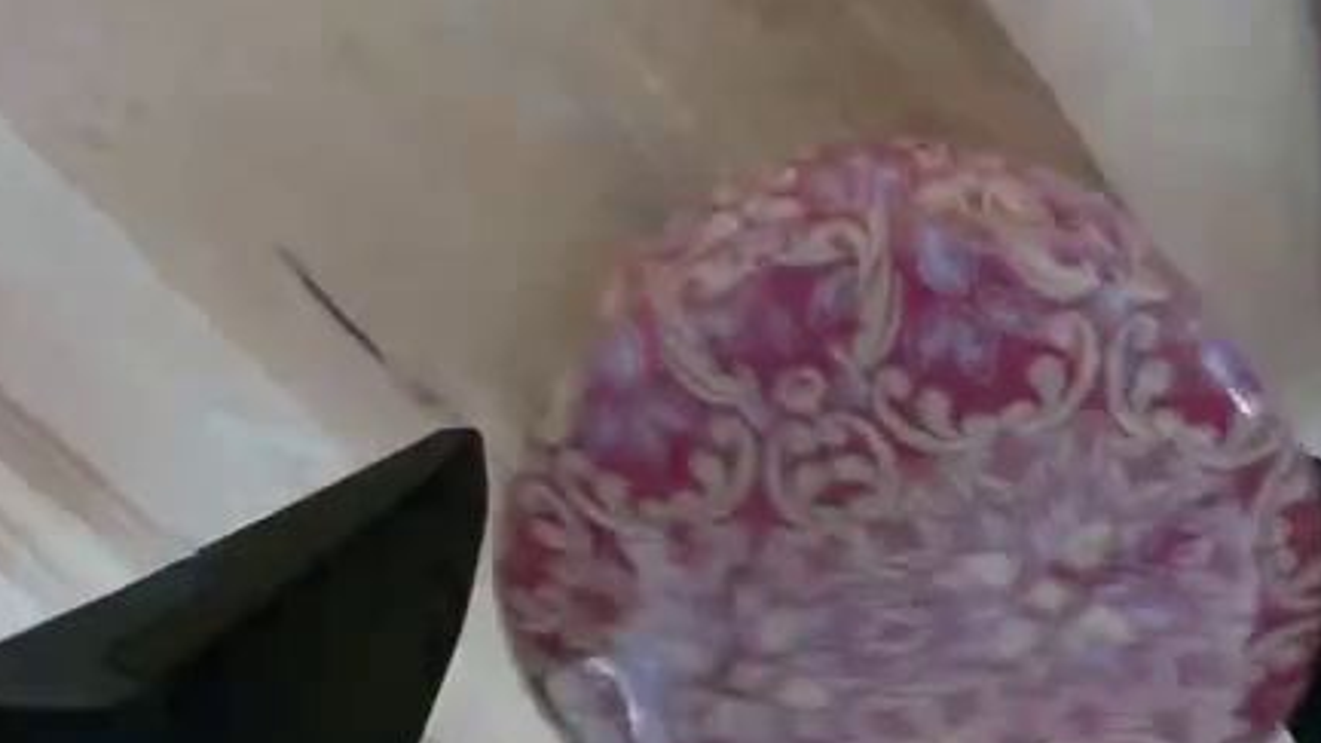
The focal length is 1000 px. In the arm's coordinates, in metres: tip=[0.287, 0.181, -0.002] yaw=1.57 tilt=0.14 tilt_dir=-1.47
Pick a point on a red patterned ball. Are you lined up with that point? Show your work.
Red patterned ball: pixel (915, 487)
Where the gripper would land: (851, 473)
Error right in the picture ~ 0.006 m
Error up in the picture ~ 0.017 m
Picture right, in the arm's axes = (cos(yaw), sin(yaw)) = (cos(1.57), sin(1.57)) = (0.001, 1.000)
Picture up, in the arm's axes = (-sin(yaw), cos(yaw)) = (-1.000, 0.001)
Move = error right * picture right + error up * picture up = 0.006 * (0.001, 1.000) + 0.017 * (-1.000, 0.001) = (-0.017, 0.006) m
Target = tip + move = (0.287, 0.181) + (-0.017, 0.006) = (0.270, 0.187) m
Length of the move = sqrt((-0.017)**2 + 0.006**2) = 0.018 m
Lined up (within 0.02 m)? 0.018 < 0.02, so yes
